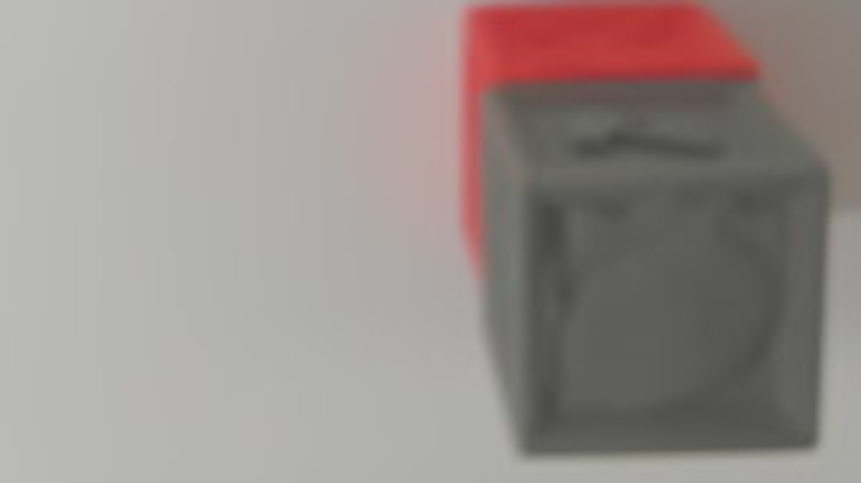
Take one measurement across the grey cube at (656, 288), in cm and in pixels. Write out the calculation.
Real size ~ 7.1 cm
Endpoints: (656, 82), (656, 449)
Size in pixels = 449 - 82 = 367 px
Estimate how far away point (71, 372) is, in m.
0.426
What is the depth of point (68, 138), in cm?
41.1
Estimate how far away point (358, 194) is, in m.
0.416
